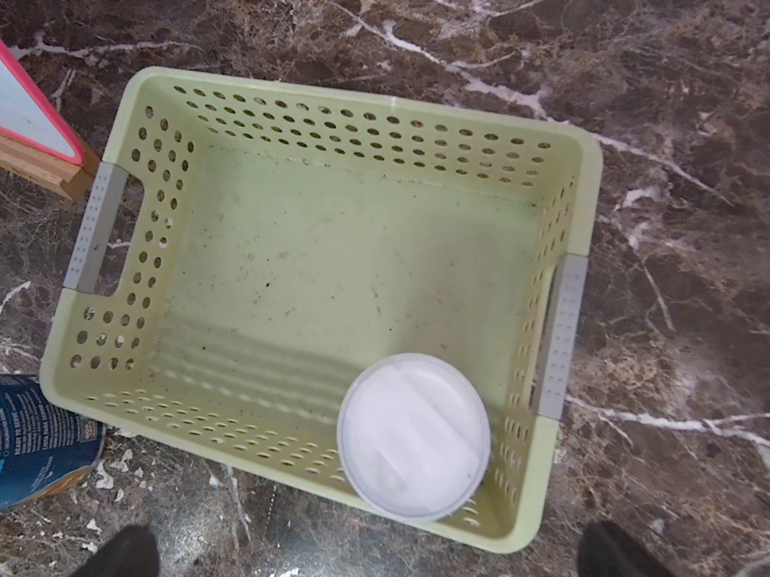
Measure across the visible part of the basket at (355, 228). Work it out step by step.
Actual span ≈ 29.6 cm
Edge pixels: (75, 248), (572, 346)
Apparent span = sqrt((572 - 75)^2 + (346 - 248)^2) = 507 px
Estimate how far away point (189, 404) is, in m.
0.331
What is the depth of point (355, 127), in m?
0.287
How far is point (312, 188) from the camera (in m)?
0.349
